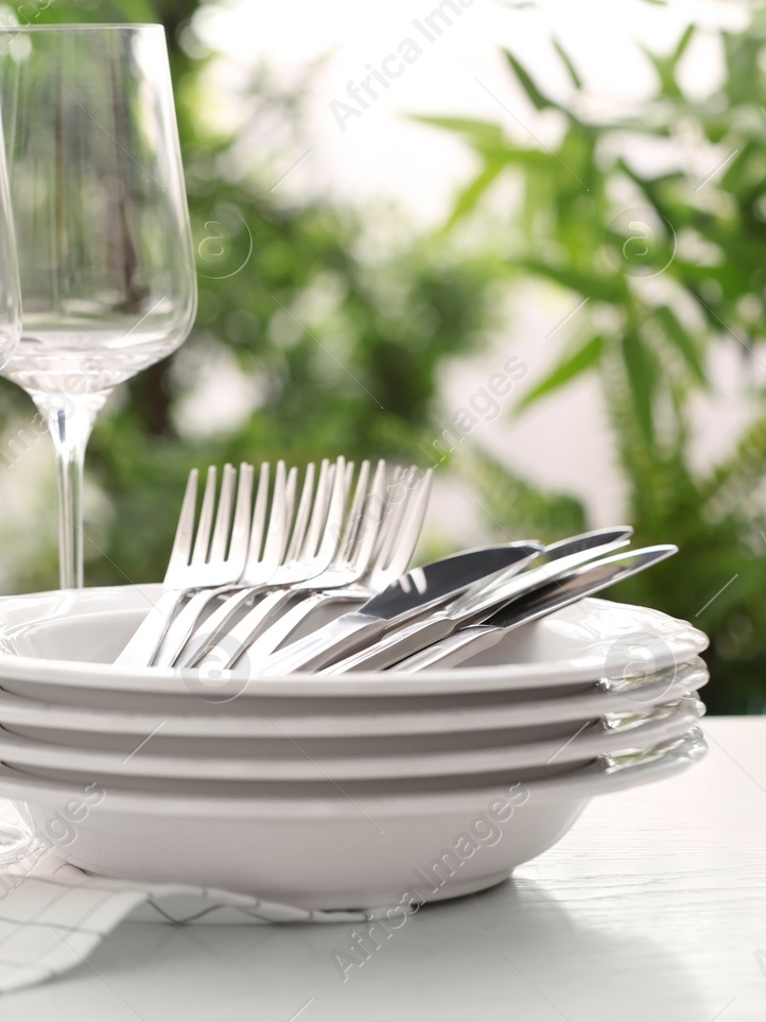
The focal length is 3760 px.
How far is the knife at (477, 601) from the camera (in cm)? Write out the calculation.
Opposite edges: (328, 675), (620, 526)
Actual size across the line of sight ≈ 10.6 cm
Size in pixels = √((620 - 328)² + (675 - 526)²) = 328 px
Distance = focal length × actual size / size in pixels = 3760 × 10.6 / 328 = 121.5 cm
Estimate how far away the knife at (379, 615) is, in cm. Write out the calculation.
Opposite edges: (252, 675), (524, 541)
Actual size across the line of sight ≈ 9.9 cm
Size in pixels = √((524 - 252)² + (675 - 541)²) = 303 px
Distance = focal length × actual size / size in pixels = 3760 × 9.9 / 303 = 122.9 cm
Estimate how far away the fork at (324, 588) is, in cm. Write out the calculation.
Opposite edges: (432, 472), (246, 669)
Actual size across the line of sight ≈ 9.3 cm
Size in pixels = √((432 - 246)² + (669 - 472)²) = 271 px
Distance = focal length × actual size / size in pixels = 3760 × 9.3 / 271 = 129.0 cm
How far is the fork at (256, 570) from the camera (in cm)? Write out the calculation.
Opposite edges: (296, 468), (185, 667)
Actual size across the line of sight ≈ 7.9 cm
Size in pixels = √((296 - 185)² + (667 - 468)²) = 228 px
Distance = focal length × actual size / size in pixels = 3760 × 7.9 / 228 = 130.3 cm
